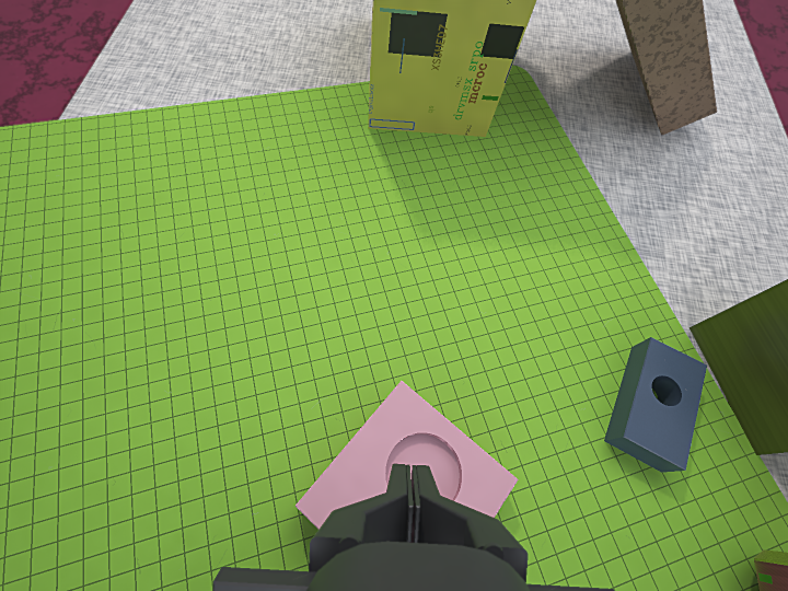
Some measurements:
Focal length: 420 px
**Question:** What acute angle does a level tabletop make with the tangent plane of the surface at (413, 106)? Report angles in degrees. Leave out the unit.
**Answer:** 90

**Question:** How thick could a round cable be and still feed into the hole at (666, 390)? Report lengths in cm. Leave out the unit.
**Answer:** 1.6

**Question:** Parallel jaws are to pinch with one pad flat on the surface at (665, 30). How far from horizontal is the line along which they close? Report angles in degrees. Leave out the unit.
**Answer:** 0

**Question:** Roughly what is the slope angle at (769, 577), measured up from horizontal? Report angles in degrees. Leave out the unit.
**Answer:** 74

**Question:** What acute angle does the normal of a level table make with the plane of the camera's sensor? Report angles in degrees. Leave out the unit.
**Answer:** 64

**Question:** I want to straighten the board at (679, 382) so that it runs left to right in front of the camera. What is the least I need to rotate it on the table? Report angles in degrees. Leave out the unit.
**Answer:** 61

